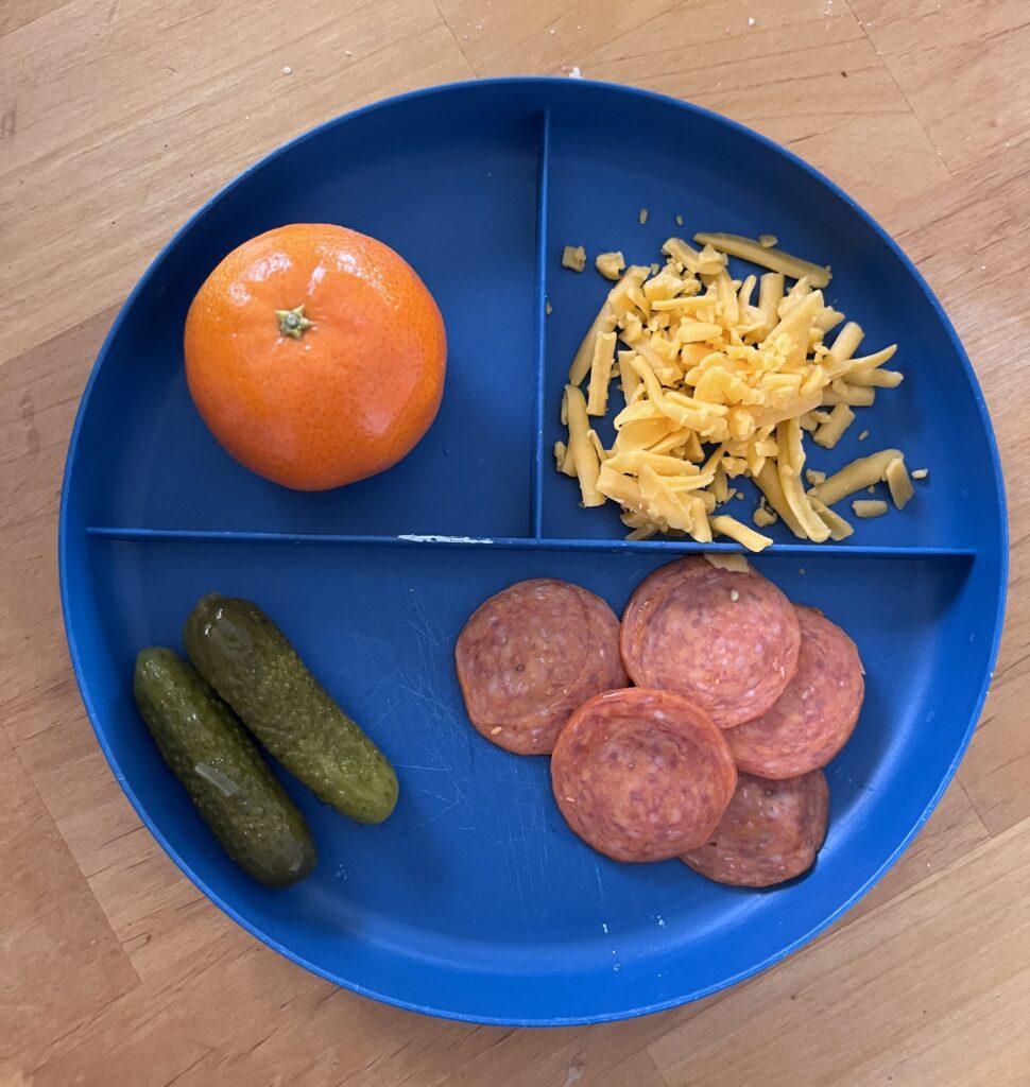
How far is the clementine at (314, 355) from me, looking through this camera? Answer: 29.4cm
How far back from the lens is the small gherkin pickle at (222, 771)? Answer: 31.9cm
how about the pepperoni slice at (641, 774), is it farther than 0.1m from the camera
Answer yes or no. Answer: yes
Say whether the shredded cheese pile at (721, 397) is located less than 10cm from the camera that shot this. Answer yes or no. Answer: no
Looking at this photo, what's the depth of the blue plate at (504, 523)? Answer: 33.8cm
